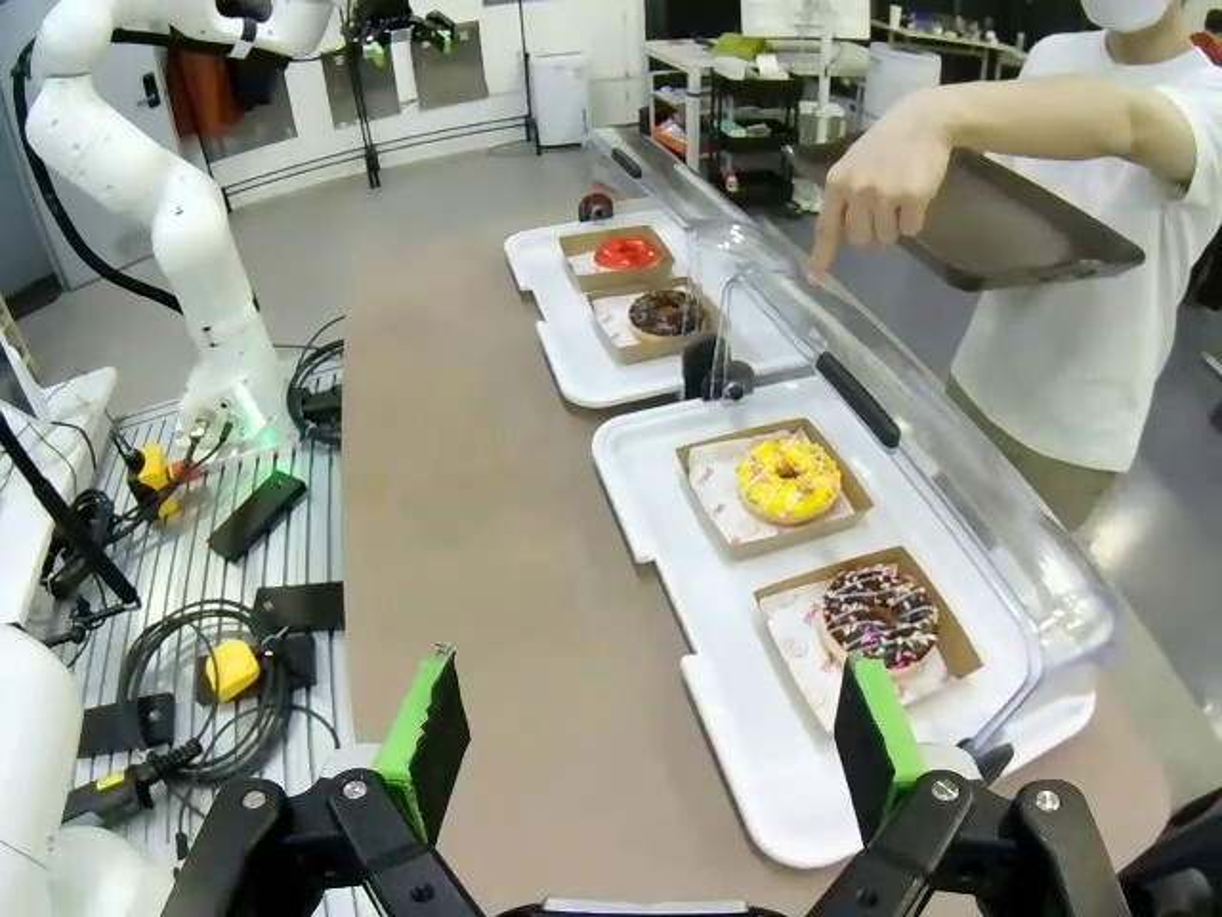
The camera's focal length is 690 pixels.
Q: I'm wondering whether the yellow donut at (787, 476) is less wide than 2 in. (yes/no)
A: no
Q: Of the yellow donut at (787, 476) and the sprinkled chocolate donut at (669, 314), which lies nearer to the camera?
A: the yellow donut
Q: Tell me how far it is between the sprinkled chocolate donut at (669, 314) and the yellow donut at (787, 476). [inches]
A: approx. 11.6 in
